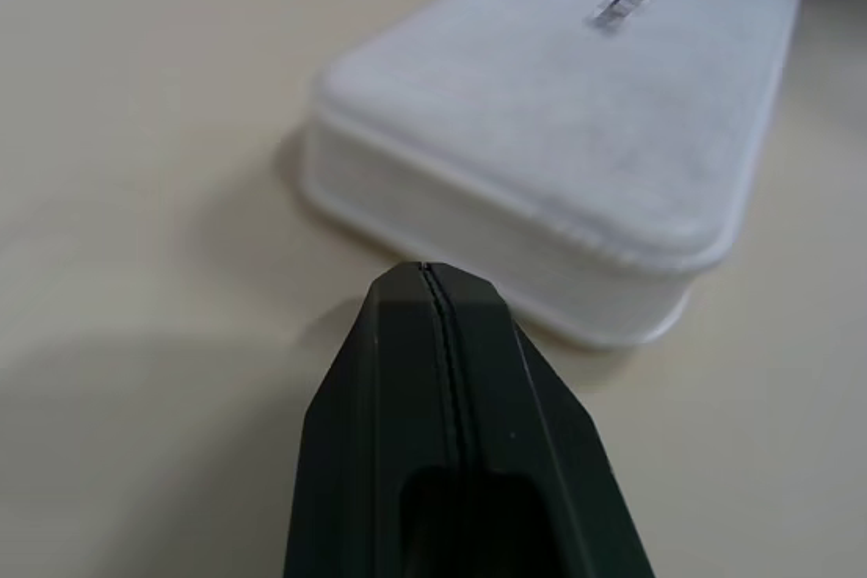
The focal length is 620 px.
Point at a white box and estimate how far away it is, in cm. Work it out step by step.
Position in the image: (549, 133)
Opposite edges: (343, 56), (754, 171)
Span in pixels = sqrt((754 - 343)^2 + (171 - 56)^2) = 427 px
Actual span ≈ 7.4 cm
Distance = focal length * actual span / span in pixels = 620 * 7.4 / 427 = 10.7 cm
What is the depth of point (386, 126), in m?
0.101
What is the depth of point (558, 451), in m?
0.060
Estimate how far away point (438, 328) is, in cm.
7.1
